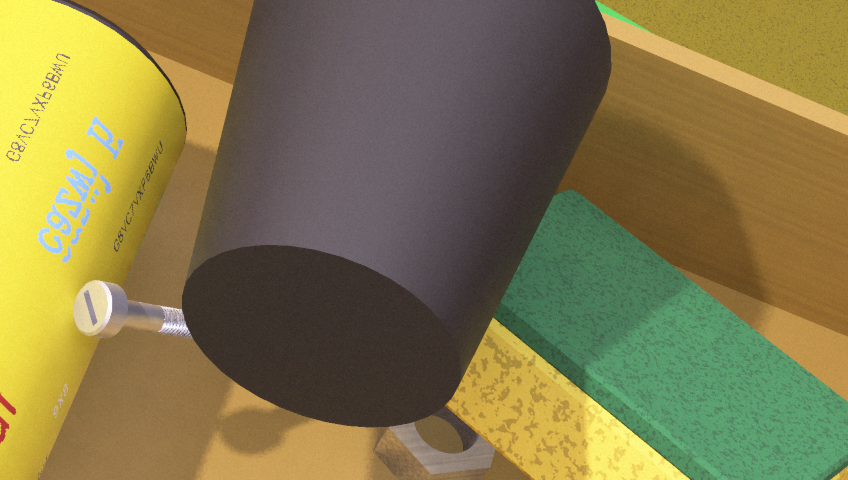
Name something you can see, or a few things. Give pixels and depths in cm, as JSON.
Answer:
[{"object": "cup", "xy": [383, 192], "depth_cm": 35.8}]

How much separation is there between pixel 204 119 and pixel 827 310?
0.171 meters

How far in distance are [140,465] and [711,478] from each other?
130mm

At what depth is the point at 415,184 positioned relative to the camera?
361 millimetres

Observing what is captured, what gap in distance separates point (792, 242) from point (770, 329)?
0.030m

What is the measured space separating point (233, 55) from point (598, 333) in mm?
128

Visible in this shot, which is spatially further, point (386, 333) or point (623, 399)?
point (623, 399)

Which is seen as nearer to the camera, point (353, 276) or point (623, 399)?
point (353, 276)

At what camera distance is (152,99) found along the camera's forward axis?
16.71 inches

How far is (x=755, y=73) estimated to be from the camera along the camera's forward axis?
63.94 inches

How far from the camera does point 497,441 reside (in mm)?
433

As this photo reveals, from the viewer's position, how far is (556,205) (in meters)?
0.470

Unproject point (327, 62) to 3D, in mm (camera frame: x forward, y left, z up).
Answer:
(374, 19, 34)

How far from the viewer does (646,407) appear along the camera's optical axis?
41.2 cm

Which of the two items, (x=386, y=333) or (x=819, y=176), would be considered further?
(x=819, y=176)

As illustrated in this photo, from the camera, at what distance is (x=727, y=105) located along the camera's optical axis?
0.461 metres

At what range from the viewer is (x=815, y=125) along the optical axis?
0.458m

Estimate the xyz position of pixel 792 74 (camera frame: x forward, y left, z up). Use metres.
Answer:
(1.636, -0.311, 0.140)
